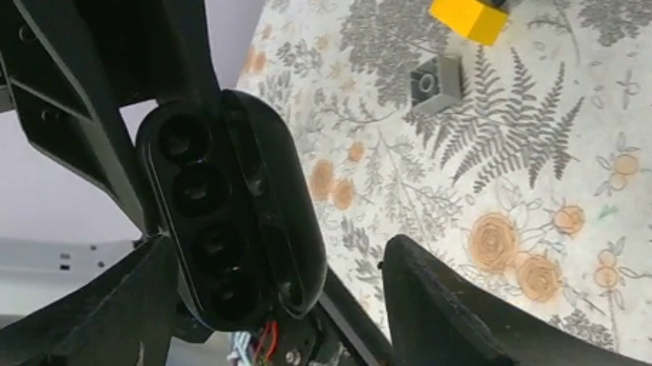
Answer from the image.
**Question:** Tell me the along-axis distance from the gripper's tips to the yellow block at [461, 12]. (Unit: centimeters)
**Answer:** 27.1

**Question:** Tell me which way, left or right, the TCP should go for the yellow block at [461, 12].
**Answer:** right

